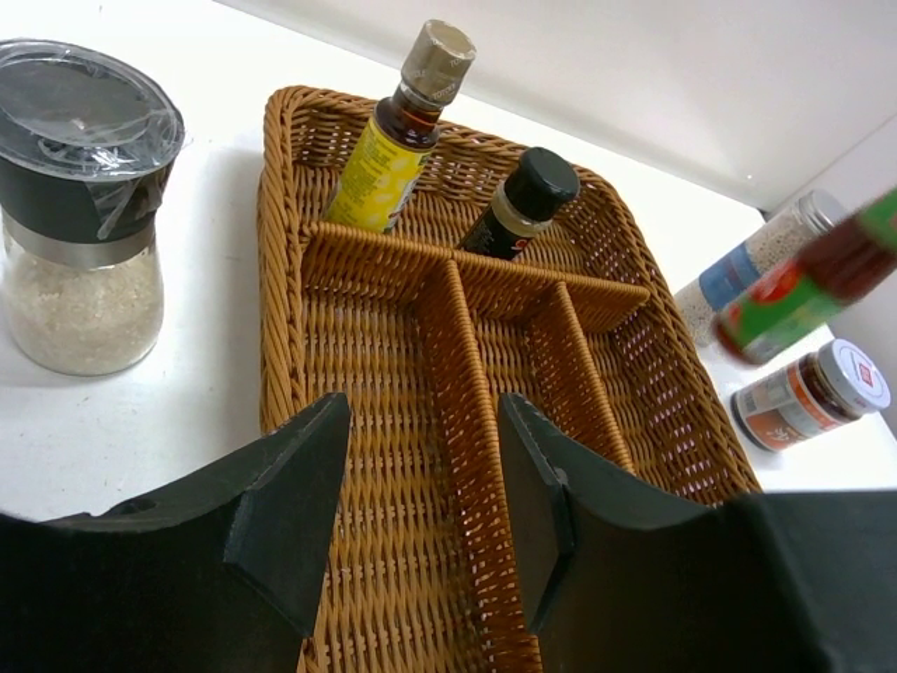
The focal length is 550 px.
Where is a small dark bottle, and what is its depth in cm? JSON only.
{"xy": [397, 140], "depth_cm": 27.7}
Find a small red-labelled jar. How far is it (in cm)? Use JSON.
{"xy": [833, 386], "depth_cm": 41.1}
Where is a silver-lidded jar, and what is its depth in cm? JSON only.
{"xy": [91, 132], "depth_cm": 16.9}
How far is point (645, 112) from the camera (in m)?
0.649
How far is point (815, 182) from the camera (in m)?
0.770
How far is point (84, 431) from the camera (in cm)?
24.4
